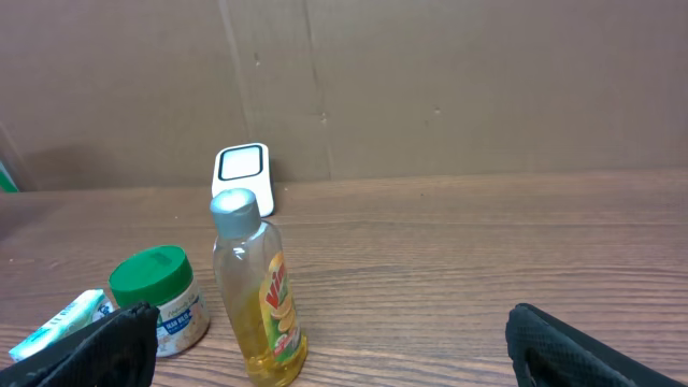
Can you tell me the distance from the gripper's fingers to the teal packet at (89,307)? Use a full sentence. From the end effector fingertips to the teal packet at (89,307) it is 30.7cm.
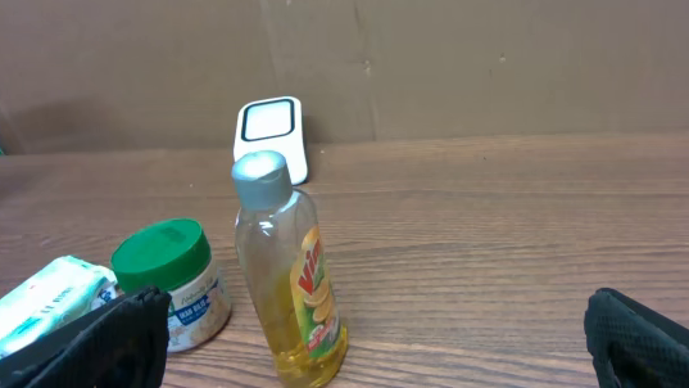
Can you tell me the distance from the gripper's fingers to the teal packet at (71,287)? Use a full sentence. From the end effector fingertips to the teal packet at (71,287) it is 33.4cm.
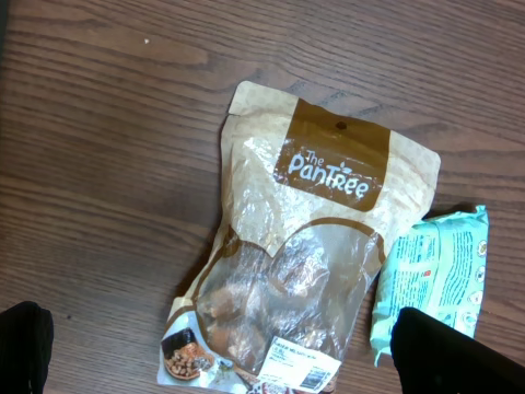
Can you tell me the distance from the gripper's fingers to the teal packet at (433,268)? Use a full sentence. From the end effector fingertips to the teal packet at (433,268) it is 22.3cm.
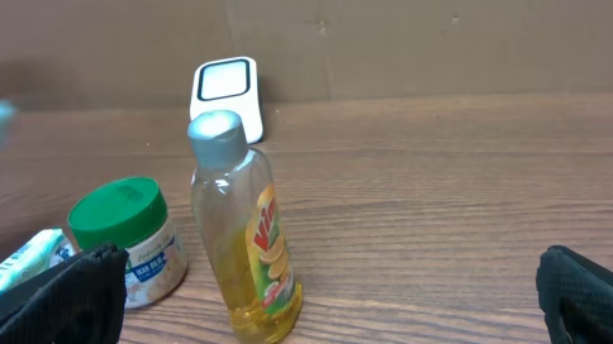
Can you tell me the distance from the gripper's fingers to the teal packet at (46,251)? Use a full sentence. From the end effector fingertips to the teal packet at (46,251) it is 30.2cm.
